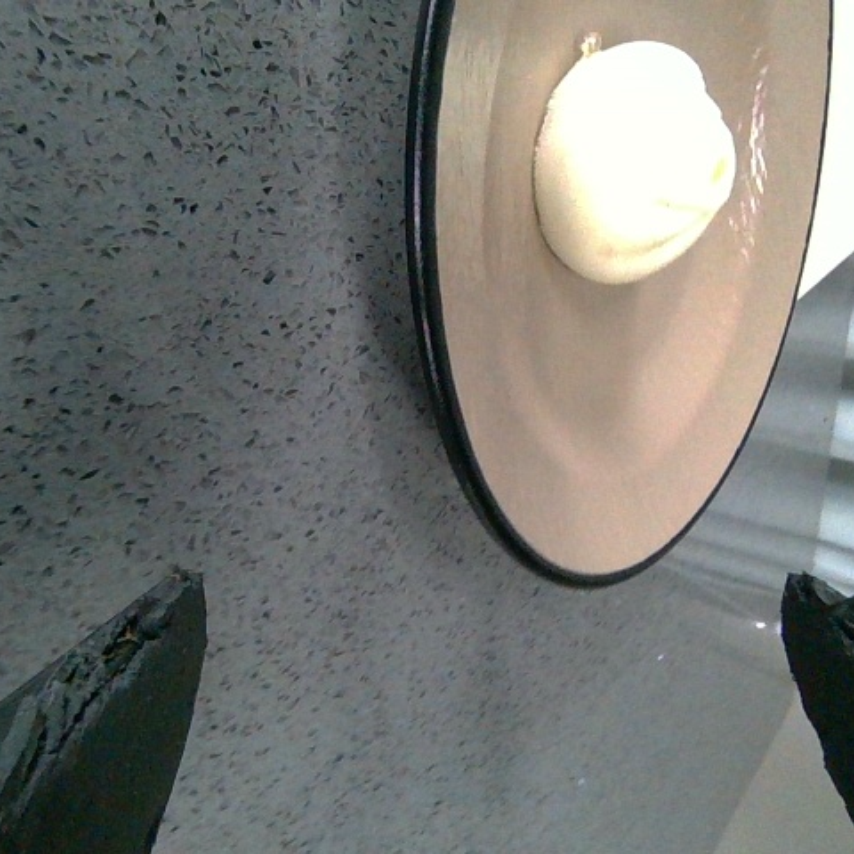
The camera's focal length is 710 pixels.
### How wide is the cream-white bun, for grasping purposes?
0.049 meters

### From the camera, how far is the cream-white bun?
0.160 meters

